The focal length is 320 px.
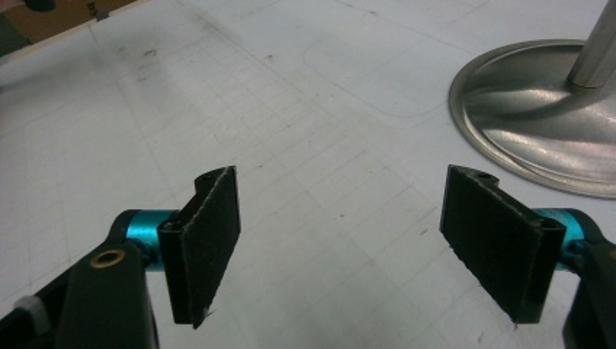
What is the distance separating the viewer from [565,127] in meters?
0.182

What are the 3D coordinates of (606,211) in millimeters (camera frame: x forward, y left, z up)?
(153, -146, -18)

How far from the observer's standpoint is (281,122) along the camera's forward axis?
24.0 cm

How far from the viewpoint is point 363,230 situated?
17.1 cm

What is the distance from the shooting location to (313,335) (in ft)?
0.469

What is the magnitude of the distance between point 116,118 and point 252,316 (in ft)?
0.757

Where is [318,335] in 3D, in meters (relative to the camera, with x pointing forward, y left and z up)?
(0.143, -0.005, -0.073)

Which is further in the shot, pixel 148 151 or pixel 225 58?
pixel 225 58

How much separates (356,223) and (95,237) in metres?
0.167

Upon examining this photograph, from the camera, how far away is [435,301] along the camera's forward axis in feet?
0.468

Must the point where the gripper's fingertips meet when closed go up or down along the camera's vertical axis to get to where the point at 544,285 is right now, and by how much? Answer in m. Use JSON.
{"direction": "down", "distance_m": 0.017}

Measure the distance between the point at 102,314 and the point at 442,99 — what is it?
0.229 metres

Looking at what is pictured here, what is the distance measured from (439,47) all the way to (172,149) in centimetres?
23.4

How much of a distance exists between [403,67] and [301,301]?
0.198 meters

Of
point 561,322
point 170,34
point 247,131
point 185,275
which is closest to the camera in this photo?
point 185,275

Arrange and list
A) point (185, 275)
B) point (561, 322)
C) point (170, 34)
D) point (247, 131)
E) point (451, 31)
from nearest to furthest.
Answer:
point (185, 275) → point (561, 322) → point (247, 131) → point (451, 31) → point (170, 34)

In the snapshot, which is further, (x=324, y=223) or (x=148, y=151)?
(x=148, y=151)

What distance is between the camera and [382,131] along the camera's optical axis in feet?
0.705

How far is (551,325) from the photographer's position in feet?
0.423

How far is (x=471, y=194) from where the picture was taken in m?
0.088

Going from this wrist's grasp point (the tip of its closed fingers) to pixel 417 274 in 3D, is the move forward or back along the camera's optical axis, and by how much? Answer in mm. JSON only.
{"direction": "forward", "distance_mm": 39}

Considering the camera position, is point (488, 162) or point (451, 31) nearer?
point (488, 162)

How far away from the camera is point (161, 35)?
384mm

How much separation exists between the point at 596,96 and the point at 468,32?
0.388 ft

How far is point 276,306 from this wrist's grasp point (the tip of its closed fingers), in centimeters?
7.5

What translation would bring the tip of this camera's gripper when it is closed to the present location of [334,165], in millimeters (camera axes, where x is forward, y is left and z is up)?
(92, -9, 12)

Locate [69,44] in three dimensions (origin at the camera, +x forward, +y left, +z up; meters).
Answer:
(0.422, 0.321, 0.175)
